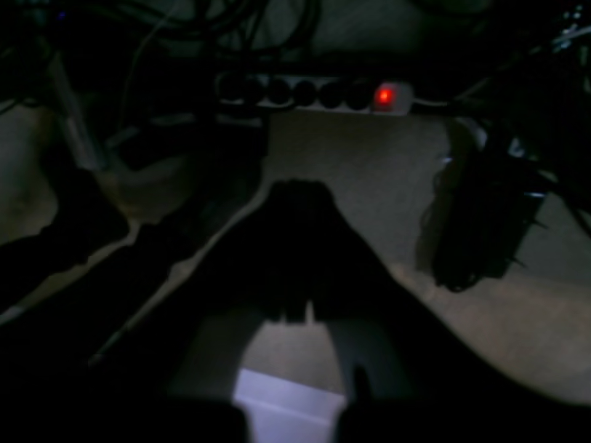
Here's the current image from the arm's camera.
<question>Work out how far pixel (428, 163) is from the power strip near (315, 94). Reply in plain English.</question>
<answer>Close to 26cm.</answer>
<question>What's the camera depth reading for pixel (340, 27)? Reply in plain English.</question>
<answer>Pixel (340, 27) sits about 53cm away.</answer>
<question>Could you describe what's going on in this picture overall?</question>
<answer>It is a very dim view looking down past a dark gripper at a brownish-grey surface. Tangled dark cables run along the top, near a long, pale strip of sockets, and there are dark shapes at the left and right. A pale, bluish-white patch shows at the bottom.</answer>
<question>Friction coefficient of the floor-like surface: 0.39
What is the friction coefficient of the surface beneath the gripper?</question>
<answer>The friction coefficient of that surface is 0.39.</answer>
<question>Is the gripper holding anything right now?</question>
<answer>No, the dark gripper doesn't appear to be holding anything.</answer>
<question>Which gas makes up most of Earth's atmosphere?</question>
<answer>Nitrogen makes up most of Earth's atmosphere, at about 78 percent.</answer>
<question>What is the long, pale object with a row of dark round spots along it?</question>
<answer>It looks like a power strip with a row of sockets.</answer>
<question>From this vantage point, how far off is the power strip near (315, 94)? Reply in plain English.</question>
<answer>It's 53cm away.</answer>
